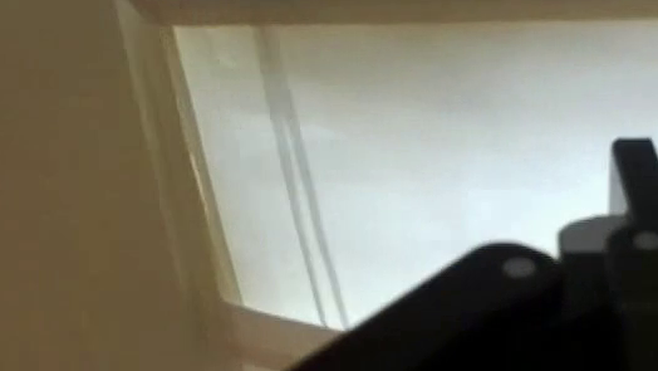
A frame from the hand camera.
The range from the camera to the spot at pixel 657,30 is 10.0 in.
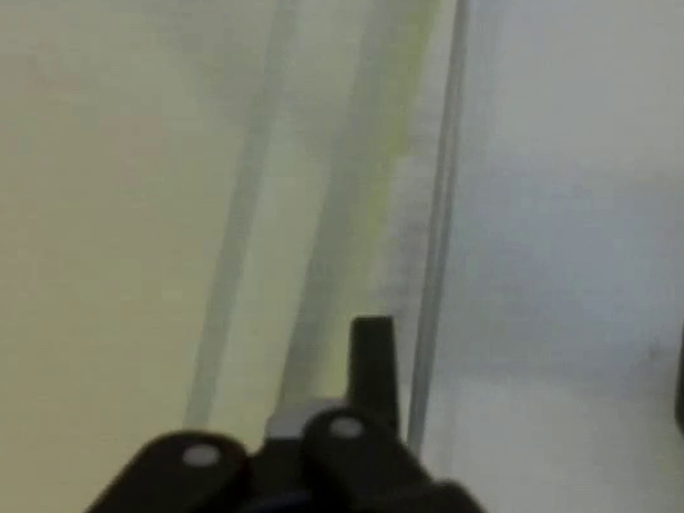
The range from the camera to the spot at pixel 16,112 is 7.2 in.
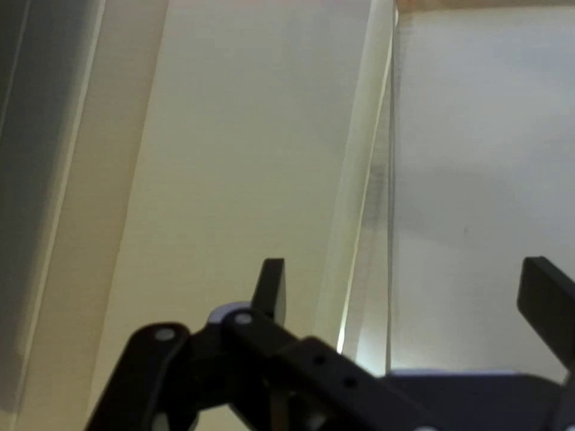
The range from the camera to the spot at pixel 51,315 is 13.5 in.
